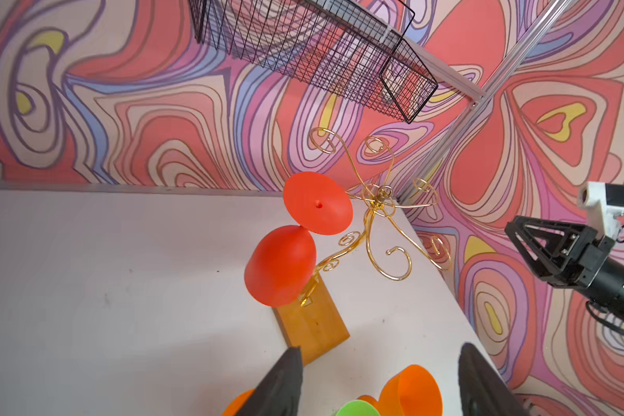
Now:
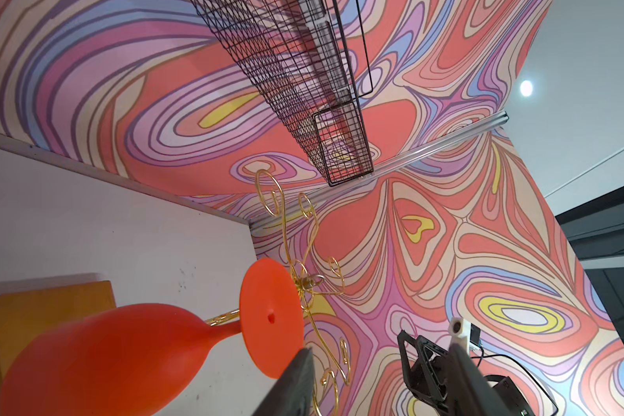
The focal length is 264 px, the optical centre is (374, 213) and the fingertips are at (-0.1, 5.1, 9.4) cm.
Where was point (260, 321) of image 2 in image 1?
[307, 208]
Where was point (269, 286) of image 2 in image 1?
[315, 187]
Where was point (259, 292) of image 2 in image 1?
[305, 189]
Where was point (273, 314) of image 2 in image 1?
[320, 203]
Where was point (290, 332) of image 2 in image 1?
[340, 213]
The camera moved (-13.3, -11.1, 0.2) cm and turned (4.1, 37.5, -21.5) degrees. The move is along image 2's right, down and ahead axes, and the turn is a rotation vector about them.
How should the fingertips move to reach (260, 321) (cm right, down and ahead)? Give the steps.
In image 1: (307, 208)
Lens distortion: small
Corrected for the turn = (307, 208) rotated by (-4.1, -37.5, 21.5) degrees = (55, 147)
Disparity in x = 55 - 260 = -205 px
Pixels from centre = 55 - 374 = -319 px
Depth = (focal length * move right - pixels from centre * move ahead) / disparity = (264 * (-13.3) - (-319) * 0.2) / (-205) = (-3511.2 - (-63.8)) / (-205) = -3447.4 / (-205) = 16.8 cm
Right of the camera ~ -7.3 cm
Down from the camera ~ 6.5 cm
Offset = (right, down, depth) - fingertips = (-7.3, 6.5, 16.8) - (-0.1, 5.1, 9.4) = (-7.2, 1.4, 7.4) cm
Between the fingers? no
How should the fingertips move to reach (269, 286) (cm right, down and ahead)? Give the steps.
In image 1: (315, 187)
Lens distortion: small
Corrected for the turn = (315, 187) rotated by (-4.1, -37.5, 21.5) degrees = (88, 126)
Disparity in x = 88 - 269 = -181 px
Pixels from centre = 88 - 374 = -286 px
Depth = (focal length * move right - pixels from centre * move ahead) / disparity = (264 * (-13.3) - (-286) * 0.2) / (-181) = (-3511.2 - (-57.2)) / (-181) = -3454 / (-181) = 19.1 cm
Right of the camera ~ -7.6 cm
Down from the camera ~ 5.0 cm
Offset = (right, down, depth) - fingertips = (-7.6, 5.0, 19.1) - (-0.1, 5.1, 9.4) = (-7.5, -0.1, 9.7) cm
Between the fingers? no
